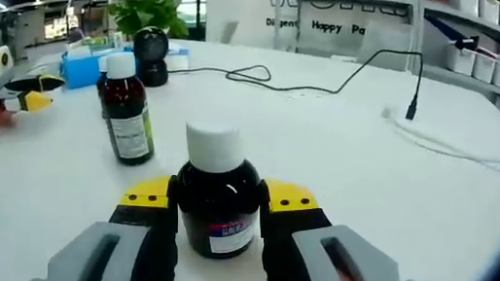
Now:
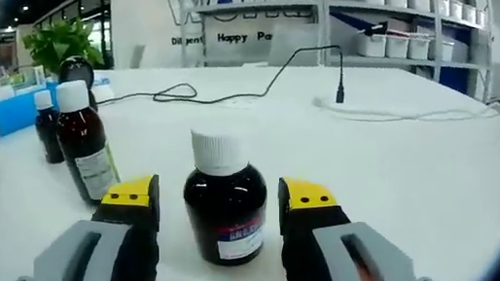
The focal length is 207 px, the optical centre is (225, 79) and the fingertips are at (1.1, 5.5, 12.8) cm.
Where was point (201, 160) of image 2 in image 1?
[194, 154]
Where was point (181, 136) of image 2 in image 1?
[236, 118]
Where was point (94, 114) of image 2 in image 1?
[139, 83]
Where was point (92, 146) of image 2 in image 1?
[132, 111]
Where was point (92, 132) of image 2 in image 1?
[133, 99]
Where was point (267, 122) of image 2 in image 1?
[326, 123]
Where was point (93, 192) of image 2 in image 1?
[123, 150]
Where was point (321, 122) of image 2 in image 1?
[380, 136]
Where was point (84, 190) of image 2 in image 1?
[115, 147]
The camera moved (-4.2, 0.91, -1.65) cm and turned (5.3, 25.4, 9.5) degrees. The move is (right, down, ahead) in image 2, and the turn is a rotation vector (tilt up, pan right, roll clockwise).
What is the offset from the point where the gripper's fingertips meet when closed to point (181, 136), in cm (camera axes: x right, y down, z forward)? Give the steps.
In image 1: (236, 118)
Lens distortion: small
Without the rotation = (236, 118) rotated by (-5.3, -25.4, -9.5) degrees = (148, 148)
Disparity in x = 148 − 181 = -33 px
Pixels from centre = 148 − 225 = -77 px
Depth = (focal length × move right − pixels from centre × move ahead) / disparity = (207 × (-4.2) − (-77) × (-1.65)) / (-33) = (-869.4 − 127.05) / (-33) = -996.45 / (-33) = 30.2 cm
Right of the camera ≈ -6.7 cm
Down from the camera ≈ 8.7 cm
Offset = (right, down, depth) − fingertips = (-6.7, 8.7, 30.2) − (1.1, 5.5, 12.8) = (-7.8, 3.2, 17.4) cm
Would the fingertips close on that exact spot? no
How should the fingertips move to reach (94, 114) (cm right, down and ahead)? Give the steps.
In image 1: (139, 83)
Lens distortion: too large to triangulate
Depth by eye ≈ 15.2 cm
Right of the camera ≈ -11.4 cm
Down from the camera ≈ 3.0 cm
Offset = (right, down, depth) − fingertips = (-11.4, 3.0, 15.2) − (1.1, 5.5, 12.8) = (-12.5, -2.5, 2.4) cm
Would the fingertips close on that exact spot? no
